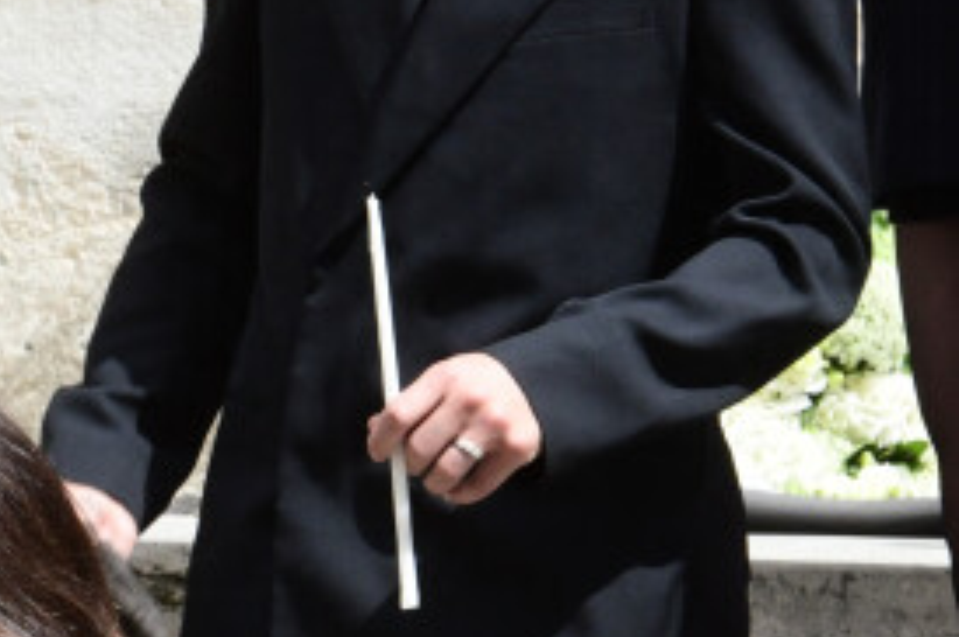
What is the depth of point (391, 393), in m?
6.281
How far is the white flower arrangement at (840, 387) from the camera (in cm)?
1064.1
